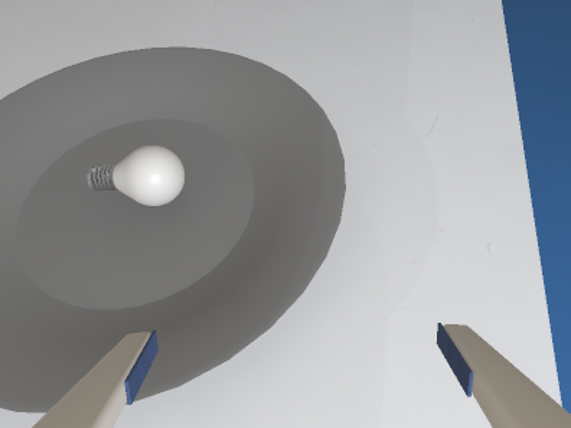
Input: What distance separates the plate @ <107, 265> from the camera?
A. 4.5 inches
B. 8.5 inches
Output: B
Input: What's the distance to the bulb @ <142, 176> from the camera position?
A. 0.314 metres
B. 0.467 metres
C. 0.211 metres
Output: C
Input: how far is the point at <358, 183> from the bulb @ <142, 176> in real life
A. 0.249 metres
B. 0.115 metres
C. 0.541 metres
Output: B
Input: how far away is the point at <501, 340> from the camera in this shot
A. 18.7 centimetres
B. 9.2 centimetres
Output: A
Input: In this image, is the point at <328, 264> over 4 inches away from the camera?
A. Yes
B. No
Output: A
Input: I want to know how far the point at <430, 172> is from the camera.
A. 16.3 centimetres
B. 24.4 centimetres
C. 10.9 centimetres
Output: B
